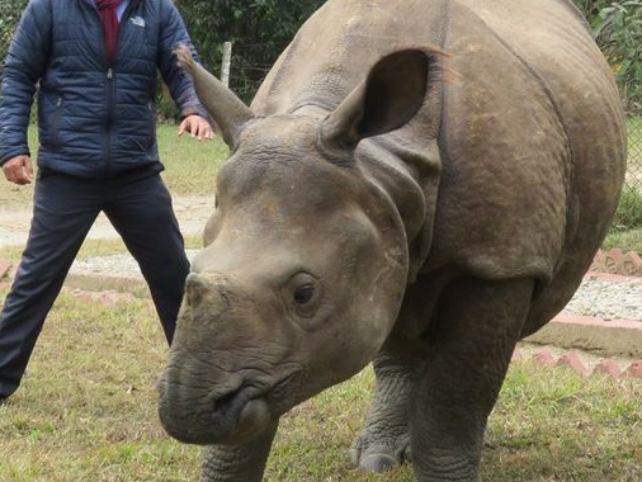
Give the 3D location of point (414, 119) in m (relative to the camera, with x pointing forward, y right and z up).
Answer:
(4.38, 0.28, 0.37)

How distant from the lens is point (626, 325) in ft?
26.7

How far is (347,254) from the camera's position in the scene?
161 inches

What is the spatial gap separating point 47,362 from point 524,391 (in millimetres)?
2447

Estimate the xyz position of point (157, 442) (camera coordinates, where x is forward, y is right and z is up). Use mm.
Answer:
(6067, -689, -848)

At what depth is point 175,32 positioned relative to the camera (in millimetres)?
6457

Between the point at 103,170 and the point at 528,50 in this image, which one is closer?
the point at 528,50

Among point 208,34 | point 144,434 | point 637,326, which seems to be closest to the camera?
point 144,434

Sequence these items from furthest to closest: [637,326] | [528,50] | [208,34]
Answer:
[208,34], [637,326], [528,50]

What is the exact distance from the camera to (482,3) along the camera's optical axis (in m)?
5.43

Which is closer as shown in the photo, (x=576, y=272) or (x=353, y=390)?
(x=576, y=272)

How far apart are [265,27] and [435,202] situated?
2327 centimetres

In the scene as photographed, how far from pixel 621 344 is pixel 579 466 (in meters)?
2.47

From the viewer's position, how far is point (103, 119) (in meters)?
6.30

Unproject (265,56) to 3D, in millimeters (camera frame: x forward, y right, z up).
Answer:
(27347, -1058, 3538)

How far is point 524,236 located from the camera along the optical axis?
15.2 ft

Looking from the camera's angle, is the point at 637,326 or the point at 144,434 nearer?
the point at 144,434

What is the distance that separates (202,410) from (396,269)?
0.75 m

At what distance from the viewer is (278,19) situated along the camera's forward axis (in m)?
26.8

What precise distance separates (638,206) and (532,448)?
6810 millimetres

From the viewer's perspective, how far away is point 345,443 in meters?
6.12

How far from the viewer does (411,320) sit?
189 inches

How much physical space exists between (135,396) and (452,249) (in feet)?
9.02
